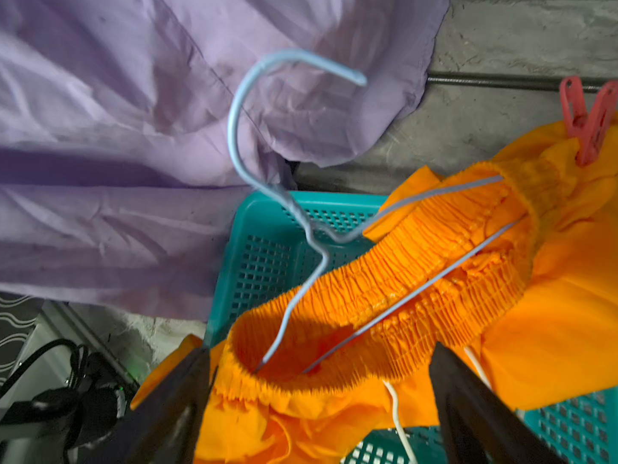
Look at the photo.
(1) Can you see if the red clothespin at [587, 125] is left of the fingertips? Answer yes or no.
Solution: No.
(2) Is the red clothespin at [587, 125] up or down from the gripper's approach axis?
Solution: up
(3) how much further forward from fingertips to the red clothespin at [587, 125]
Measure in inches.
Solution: 4.7
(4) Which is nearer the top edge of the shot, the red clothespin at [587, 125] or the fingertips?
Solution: The red clothespin at [587, 125].
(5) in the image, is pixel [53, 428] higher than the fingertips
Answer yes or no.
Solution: No.
